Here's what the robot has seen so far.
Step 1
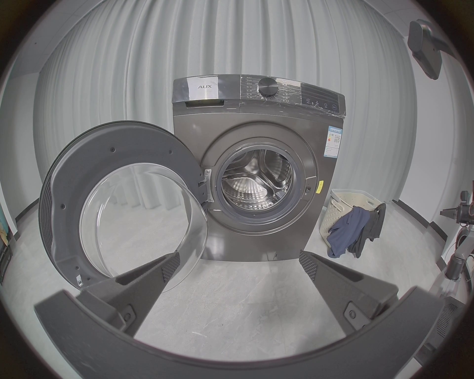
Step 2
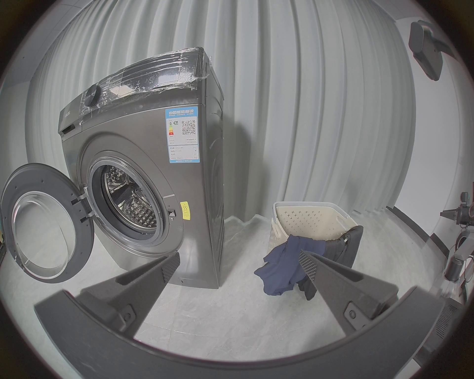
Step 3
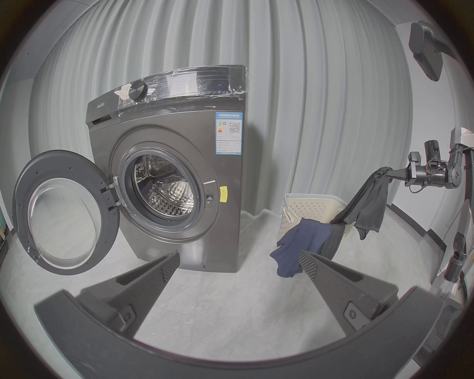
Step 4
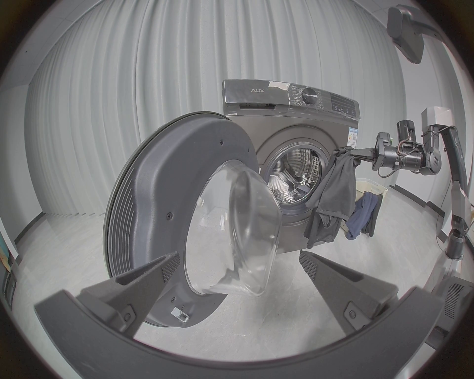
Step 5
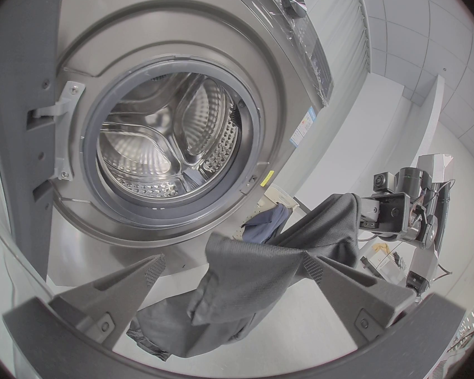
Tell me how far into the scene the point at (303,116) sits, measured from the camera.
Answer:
about 32.5 cm
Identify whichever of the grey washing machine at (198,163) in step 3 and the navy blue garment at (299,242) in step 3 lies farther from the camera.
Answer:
the navy blue garment
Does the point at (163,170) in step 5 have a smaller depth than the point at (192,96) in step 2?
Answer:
no
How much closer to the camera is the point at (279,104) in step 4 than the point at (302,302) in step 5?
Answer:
32.2 cm
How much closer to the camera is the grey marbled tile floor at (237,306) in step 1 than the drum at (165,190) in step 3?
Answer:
26.3 cm
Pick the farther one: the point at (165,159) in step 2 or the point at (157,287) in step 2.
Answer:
the point at (165,159) in step 2
